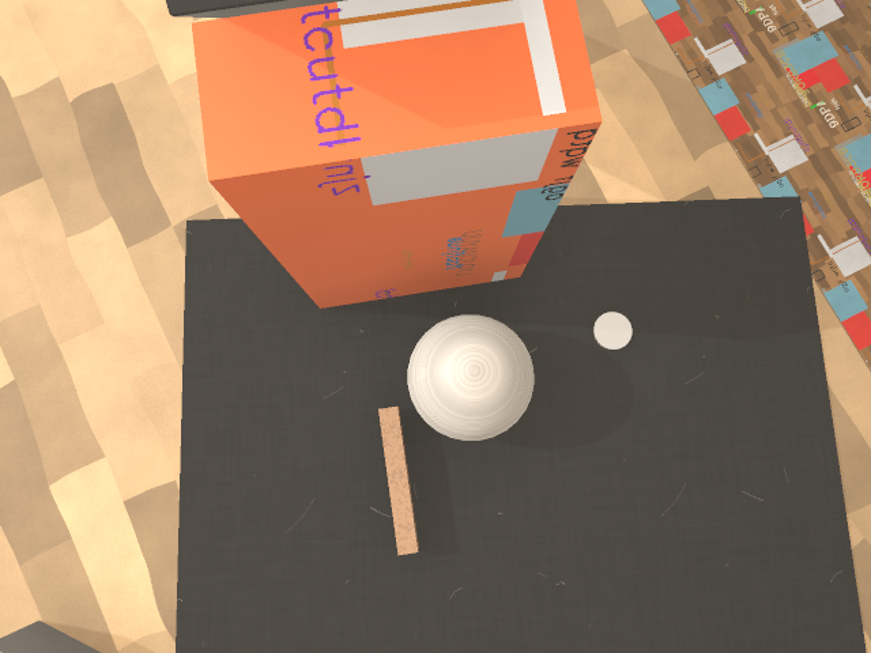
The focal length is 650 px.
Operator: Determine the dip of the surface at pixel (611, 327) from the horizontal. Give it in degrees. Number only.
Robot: 0
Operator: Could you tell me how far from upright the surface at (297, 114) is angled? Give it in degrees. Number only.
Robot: 90
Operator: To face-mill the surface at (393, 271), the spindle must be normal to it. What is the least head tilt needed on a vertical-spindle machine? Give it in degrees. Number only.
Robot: 90
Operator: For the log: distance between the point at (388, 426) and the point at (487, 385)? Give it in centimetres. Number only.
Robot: 6.1
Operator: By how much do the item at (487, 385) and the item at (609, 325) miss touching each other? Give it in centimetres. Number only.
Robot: 4.4
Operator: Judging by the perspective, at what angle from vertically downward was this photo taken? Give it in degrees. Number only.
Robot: 10
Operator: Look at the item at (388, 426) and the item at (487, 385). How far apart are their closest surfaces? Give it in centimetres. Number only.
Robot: 0.9
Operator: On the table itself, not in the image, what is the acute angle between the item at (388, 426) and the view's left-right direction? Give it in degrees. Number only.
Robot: 81
